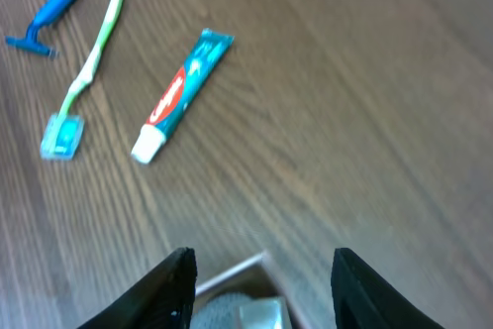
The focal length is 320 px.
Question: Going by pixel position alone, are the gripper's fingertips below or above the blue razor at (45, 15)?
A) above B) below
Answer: B

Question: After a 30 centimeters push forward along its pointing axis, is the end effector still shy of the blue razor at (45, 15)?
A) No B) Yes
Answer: A

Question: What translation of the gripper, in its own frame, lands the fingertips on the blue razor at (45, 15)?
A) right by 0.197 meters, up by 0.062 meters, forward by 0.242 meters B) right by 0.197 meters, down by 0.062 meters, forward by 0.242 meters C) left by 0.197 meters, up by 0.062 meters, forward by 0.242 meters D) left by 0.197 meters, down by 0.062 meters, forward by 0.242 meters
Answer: C

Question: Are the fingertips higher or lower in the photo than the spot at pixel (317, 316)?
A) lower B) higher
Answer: B

